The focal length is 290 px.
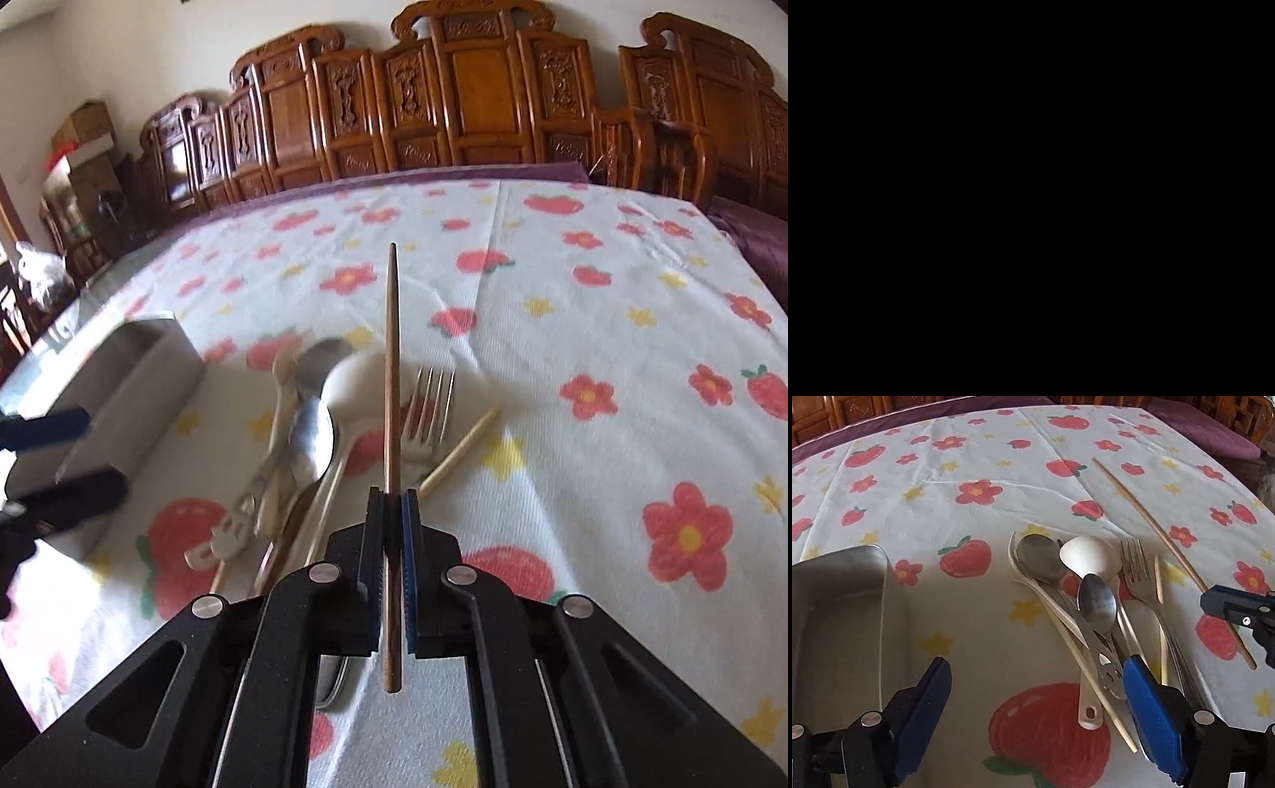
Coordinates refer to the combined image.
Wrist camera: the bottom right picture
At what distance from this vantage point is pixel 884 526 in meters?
0.289

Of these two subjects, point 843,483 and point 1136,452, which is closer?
point 843,483

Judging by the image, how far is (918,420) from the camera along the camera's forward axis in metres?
0.776

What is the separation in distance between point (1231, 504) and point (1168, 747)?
410mm

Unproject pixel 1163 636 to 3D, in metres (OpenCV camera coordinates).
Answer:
(0.103, 0.036, 0.212)

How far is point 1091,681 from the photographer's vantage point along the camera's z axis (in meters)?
0.188

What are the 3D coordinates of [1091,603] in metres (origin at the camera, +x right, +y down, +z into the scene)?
(0.043, 0.009, 0.211)

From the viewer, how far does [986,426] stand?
460 mm

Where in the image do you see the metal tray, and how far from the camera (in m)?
[823,623], 0.209 m

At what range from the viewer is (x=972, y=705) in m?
0.181

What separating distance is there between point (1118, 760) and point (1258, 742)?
0.117m

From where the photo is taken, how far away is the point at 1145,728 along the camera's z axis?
0.085m

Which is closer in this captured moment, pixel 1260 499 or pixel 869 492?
pixel 869 492

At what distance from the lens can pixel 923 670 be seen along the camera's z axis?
0.194 meters

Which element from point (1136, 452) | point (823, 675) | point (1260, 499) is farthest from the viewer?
point (1260, 499)

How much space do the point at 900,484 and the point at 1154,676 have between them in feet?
1.211

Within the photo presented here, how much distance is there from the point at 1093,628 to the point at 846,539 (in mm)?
281

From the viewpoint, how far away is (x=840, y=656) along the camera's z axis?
0.193 meters
